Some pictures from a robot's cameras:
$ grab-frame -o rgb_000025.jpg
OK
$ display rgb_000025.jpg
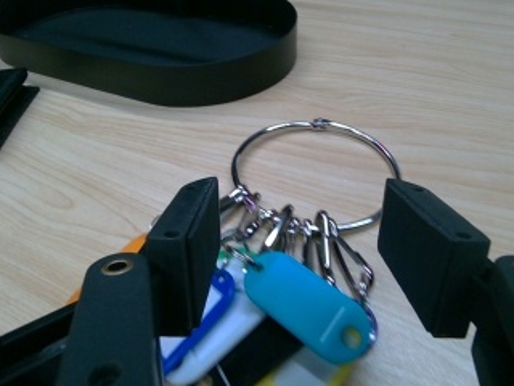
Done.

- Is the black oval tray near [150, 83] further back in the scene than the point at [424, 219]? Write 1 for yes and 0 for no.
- 1
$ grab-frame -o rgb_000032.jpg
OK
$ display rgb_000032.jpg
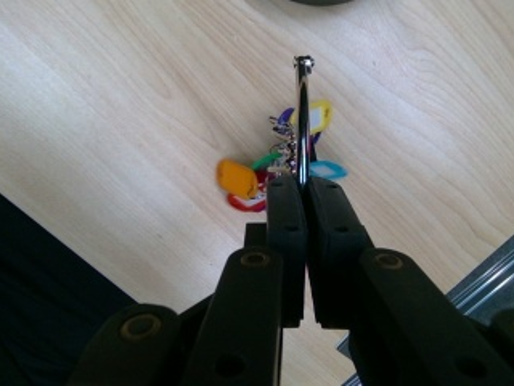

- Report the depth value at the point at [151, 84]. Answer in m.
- About 0.245 meters.
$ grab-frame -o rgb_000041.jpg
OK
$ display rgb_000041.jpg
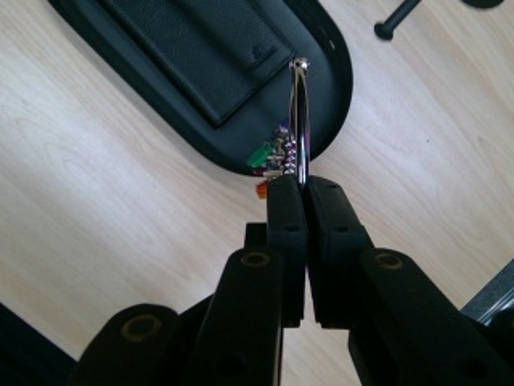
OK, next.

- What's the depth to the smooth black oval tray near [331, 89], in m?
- About 0.310 meters.
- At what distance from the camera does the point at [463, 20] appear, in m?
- About 0.312 meters.
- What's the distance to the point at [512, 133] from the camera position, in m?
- About 0.330 meters.
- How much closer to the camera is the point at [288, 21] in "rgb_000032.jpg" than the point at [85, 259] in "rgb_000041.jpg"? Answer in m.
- 0.088 meters.
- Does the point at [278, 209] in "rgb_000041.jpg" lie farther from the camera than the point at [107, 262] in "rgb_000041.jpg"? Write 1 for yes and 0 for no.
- 0
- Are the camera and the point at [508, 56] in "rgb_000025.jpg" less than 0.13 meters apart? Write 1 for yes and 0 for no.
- 0
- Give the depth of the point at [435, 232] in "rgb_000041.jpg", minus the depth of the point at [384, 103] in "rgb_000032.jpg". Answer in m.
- 0.084 meters.
